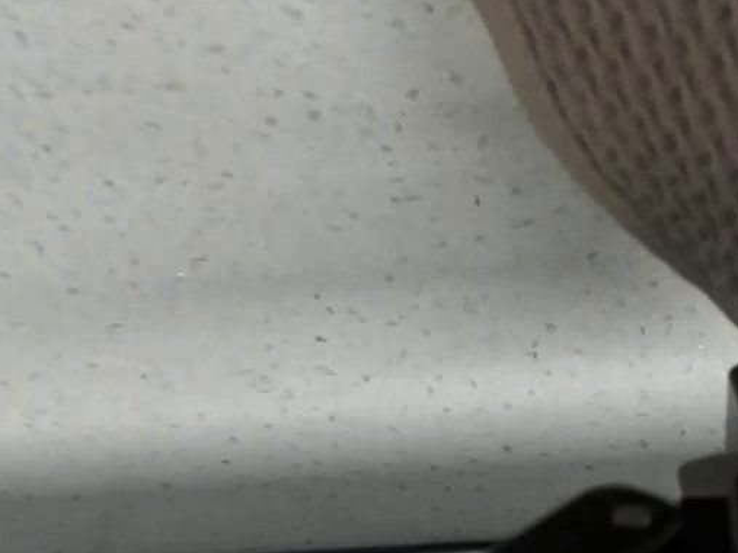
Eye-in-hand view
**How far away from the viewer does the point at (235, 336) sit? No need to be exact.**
About 28 cm

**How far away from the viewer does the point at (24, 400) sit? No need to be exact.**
About 32 cm

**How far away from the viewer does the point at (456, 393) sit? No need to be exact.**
About 30 cm

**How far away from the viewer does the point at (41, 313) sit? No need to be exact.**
About 29 cm

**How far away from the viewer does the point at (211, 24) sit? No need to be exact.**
About 21 cm

